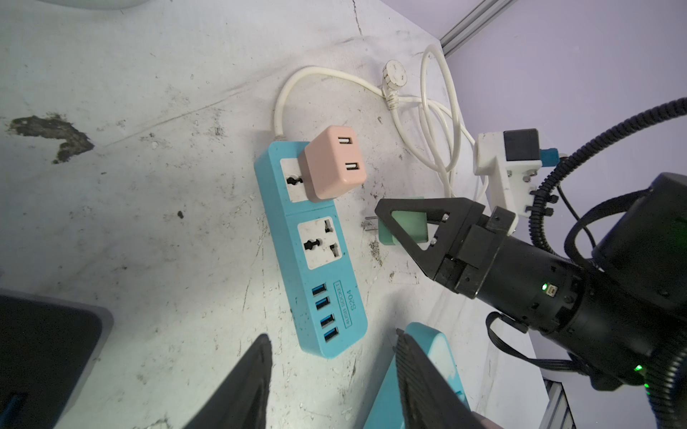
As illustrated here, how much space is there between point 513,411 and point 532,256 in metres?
0.324

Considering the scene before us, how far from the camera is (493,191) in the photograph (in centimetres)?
21.9

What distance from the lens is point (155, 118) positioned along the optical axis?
0.560ft

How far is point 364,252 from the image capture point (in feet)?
0.847

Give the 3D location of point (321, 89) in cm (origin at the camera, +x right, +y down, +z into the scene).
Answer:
(-1.9, -13.1, 27.7)

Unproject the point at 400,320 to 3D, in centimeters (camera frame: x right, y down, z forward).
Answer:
(6.9, 11.3, 26.6)

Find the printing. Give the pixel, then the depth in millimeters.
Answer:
(347,302), 193 millimeters

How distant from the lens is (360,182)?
0.171 metres

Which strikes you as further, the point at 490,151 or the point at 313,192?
the point at 490,151

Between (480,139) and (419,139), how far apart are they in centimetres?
17.0

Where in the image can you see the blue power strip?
[323,276]

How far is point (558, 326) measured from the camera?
0.167 metres

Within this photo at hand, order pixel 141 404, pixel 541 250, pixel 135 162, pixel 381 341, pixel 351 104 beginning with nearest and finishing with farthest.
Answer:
1. pixel 141 404
2. pixel 135 162
3. pixel 541 250
4. pixel 381 341
5. pixel 351 104

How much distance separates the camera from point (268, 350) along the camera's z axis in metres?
0.087

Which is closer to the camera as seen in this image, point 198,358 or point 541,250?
point 198,358

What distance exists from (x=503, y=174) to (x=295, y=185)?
0.175 meters

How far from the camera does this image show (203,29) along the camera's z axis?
209 mm

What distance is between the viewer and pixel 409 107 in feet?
1.274

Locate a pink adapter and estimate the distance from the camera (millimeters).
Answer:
[334, 167], 164 millimeters

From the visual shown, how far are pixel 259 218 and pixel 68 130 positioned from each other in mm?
121
